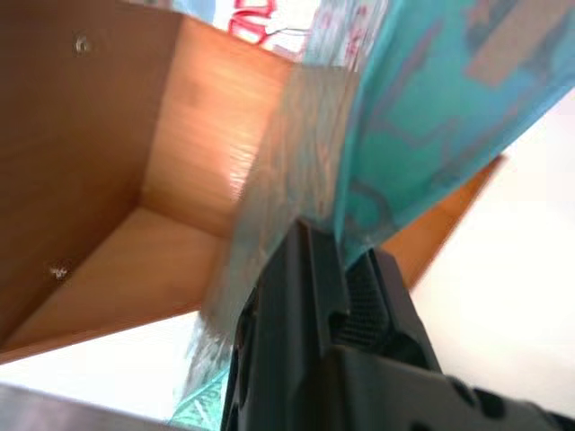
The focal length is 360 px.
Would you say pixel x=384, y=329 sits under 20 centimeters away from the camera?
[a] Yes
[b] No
a
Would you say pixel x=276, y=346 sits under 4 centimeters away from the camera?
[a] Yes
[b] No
b
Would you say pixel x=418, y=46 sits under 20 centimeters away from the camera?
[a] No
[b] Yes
b
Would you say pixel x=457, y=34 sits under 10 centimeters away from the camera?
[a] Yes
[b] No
a
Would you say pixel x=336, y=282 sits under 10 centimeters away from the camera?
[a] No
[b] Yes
b
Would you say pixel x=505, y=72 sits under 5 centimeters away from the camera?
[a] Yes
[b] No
b
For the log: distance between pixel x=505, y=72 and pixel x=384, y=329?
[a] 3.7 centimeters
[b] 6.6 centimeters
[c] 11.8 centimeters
b
